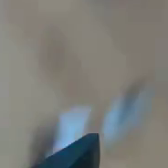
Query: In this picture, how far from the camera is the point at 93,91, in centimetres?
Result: 27.7 centimetres
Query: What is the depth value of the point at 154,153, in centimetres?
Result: 25.9 centimetres
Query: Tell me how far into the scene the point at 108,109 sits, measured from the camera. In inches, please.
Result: 10.7 inches
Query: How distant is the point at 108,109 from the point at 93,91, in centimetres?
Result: 2.1 centimetres
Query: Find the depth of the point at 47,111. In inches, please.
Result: 11.1 inches
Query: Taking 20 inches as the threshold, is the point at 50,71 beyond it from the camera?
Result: no
